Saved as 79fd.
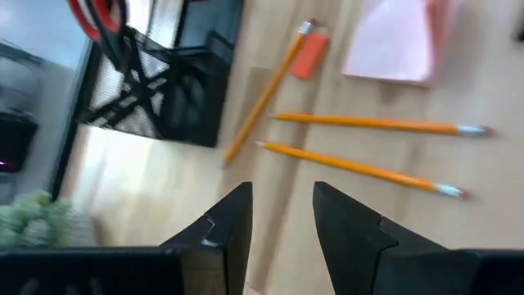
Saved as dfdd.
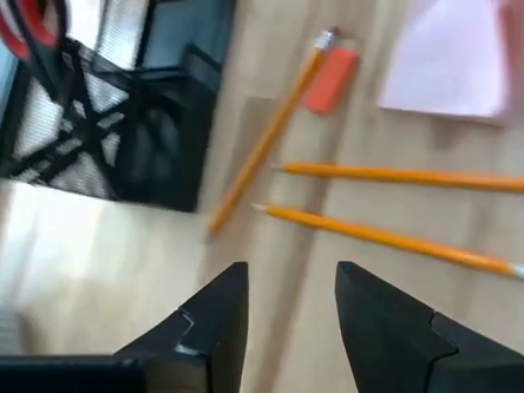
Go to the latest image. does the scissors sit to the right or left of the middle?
Left.
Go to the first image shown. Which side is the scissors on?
Left.
